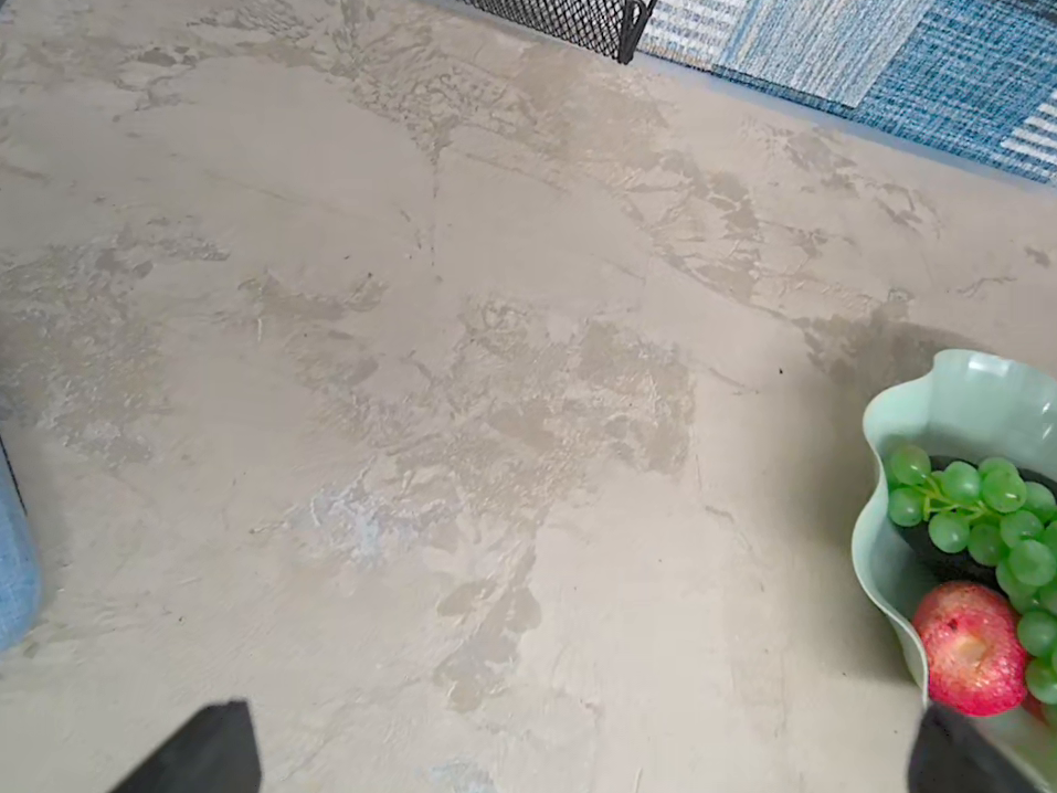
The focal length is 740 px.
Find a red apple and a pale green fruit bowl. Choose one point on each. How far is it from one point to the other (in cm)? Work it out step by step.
Red apple: pixel (961, 621), depth ≈ 36.8 cm
Pale green fruit bowl: pixel (983, 405), depth ≈ 44.3 cm
Gap across the image ≈ 10.6 cm
Depth gap = 44.3 − 36.8 = 7.5 cm
Distance = √(gap across the image² + depth gap²) = √(10.6² + 7.5²) = 13.0 cm
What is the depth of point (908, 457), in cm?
38.8
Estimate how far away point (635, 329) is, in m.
0.449
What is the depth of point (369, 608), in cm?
33.6
